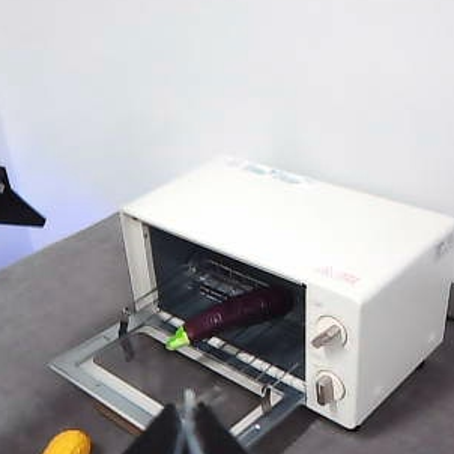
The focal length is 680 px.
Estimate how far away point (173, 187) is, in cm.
91.0
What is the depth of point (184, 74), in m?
1.17
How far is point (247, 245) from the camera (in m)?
0.76
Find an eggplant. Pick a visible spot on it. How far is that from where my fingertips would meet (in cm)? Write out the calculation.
Where the fingertips would meet: pixel (187, 419), depth ≈ 13.4 cm
Eggplant: pixel (263, 304), depth ≈ 82.0 cm
Forward = object depth - fingertip depth = 82.0 - 13.4 = 68.6 cm
Right of the fingertips ≈ 9.2 cm
Down from the fingertips ≈ -0.6 cm
Total distance = sqrt(forward^2 + right^2 + down^2) = sqrt(68.6^2 + 9.2^2 + (-0.6)^2) = 69.2 cm
